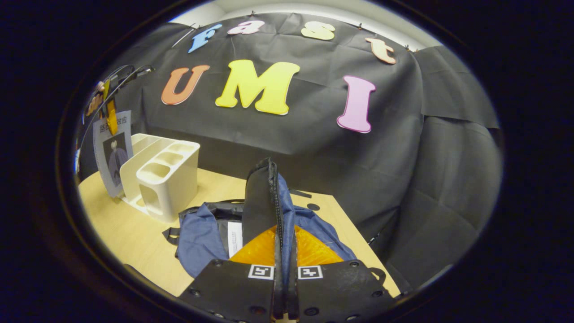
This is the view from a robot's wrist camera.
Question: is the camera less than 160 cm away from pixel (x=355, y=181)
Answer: yes

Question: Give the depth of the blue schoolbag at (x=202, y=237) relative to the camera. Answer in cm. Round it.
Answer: 25

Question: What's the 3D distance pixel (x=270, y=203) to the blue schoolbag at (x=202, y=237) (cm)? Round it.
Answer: 22

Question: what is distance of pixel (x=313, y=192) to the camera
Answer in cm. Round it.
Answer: 72

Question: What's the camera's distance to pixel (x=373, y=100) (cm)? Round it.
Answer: 49

